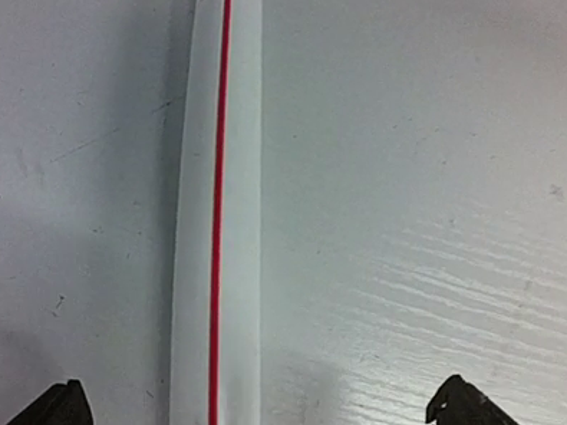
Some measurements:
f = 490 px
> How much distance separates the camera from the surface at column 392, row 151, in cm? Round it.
Its depth is about 18 centimeters.
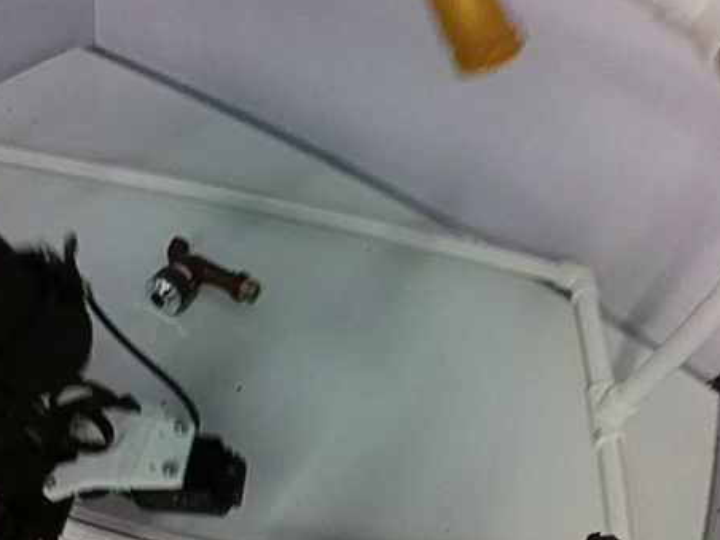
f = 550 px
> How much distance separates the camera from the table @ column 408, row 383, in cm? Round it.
Its depth is about 50 centimeters.
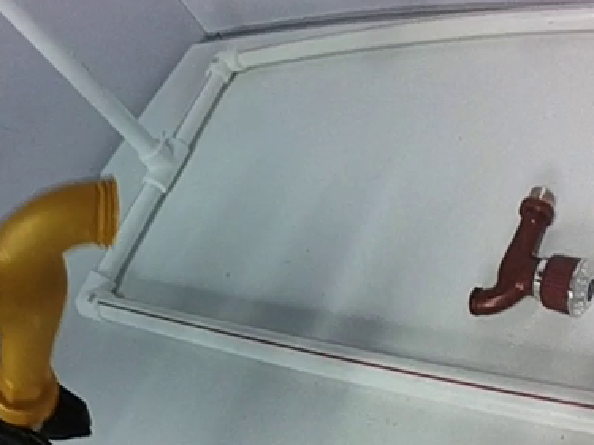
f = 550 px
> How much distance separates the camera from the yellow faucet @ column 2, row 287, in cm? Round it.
Its depth is about 14 centimeters.
